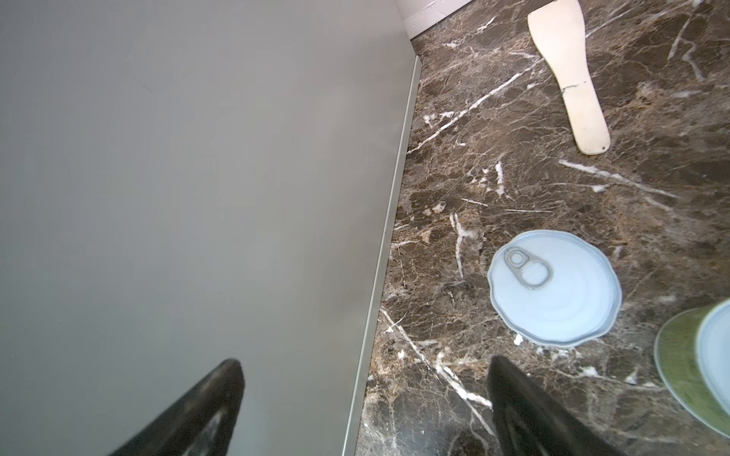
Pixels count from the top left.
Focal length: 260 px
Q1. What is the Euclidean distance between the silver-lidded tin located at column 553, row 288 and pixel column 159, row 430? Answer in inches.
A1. about 8 inches

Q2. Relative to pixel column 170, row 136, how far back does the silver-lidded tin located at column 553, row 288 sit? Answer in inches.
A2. about 2 inches

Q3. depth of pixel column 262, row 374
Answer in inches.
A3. about 7 inches

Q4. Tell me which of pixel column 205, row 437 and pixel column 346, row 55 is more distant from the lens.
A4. pixel column 346, row 55

